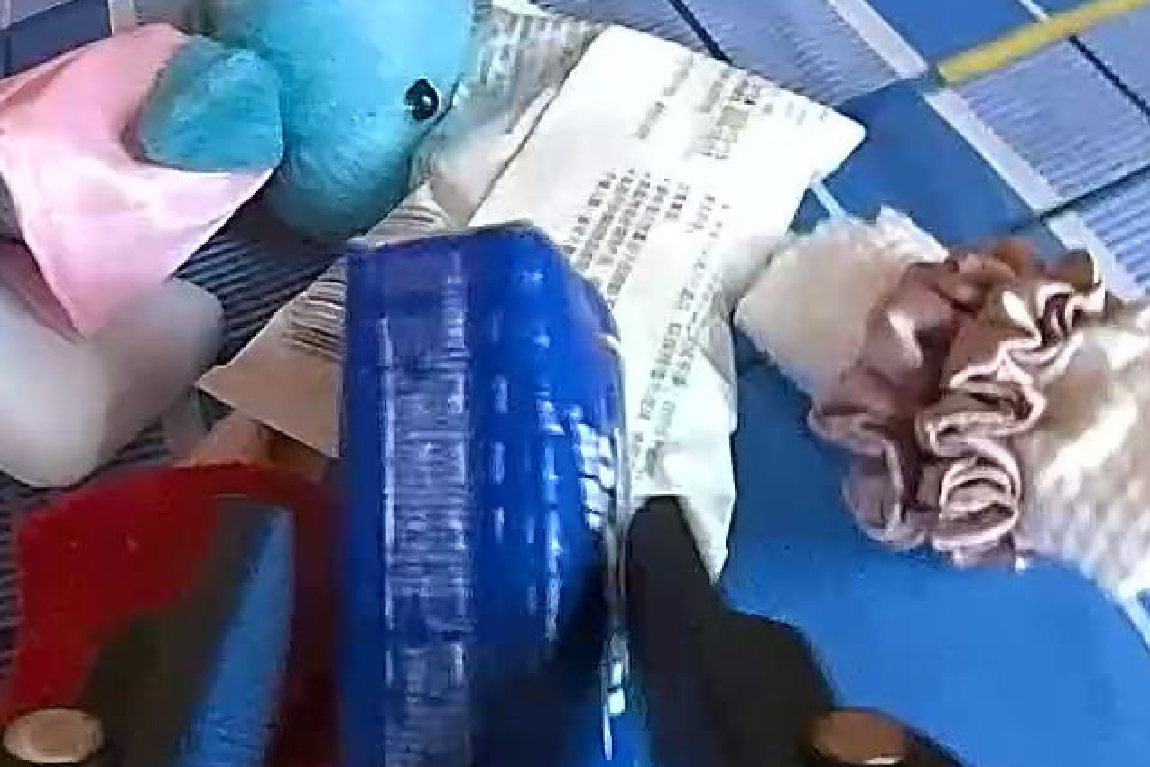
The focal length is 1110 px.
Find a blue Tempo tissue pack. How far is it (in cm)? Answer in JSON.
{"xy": [481, 668], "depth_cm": 10.9}
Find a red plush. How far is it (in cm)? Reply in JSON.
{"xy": [120, 545], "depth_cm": 15.7}
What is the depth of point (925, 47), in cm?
24.6
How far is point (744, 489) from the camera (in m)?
0.177
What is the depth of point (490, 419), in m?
0.117
